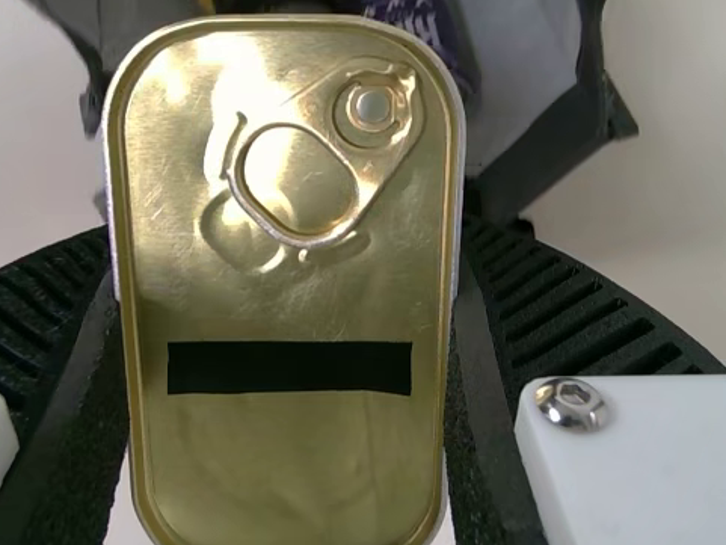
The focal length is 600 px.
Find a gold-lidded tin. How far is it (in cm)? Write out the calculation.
Pixel: (293, 461)
Opposite edges: (119, 283), (455, 283)
Size in the image = 455 - 119 = 336 px
Actual size: about 5.3 cm
Distance = focal length * actual size / size in the image = 600 * 5.3 / 336 = 9.5 cm
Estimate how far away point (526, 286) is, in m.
0.092
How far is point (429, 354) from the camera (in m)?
0.095
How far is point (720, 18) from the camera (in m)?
0.331
